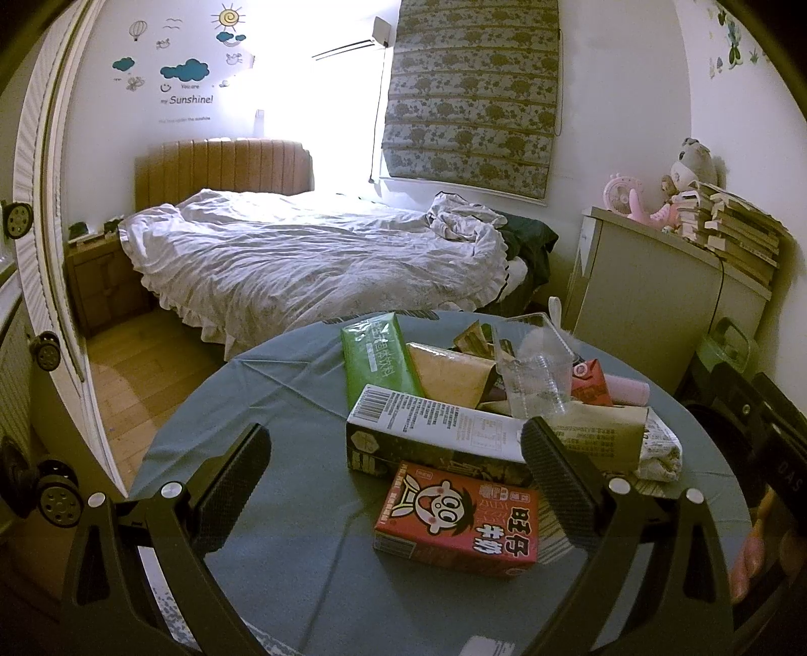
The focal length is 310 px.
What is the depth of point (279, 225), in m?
1.44
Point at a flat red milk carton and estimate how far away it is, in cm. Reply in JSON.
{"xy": [457, 512], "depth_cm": 14.1}
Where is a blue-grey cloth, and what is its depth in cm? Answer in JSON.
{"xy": [283, 404], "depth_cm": 23.9}
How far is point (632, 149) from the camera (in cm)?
116.4
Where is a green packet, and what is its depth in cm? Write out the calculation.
Location: (376, 356)
Opposite edges: (344, 365), (409, 353)
Apparent size = √((409 − 344)² + (365 − 353)²) = 66 px
Actual size ≈ 6.2 cm
Depth = focal length × actual size ÷ apparent size = 310 × 6.2 ÷ 66 = 29.1 cm
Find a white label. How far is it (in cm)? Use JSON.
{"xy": [434, 434], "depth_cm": 17.0}
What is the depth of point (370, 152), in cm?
213.6
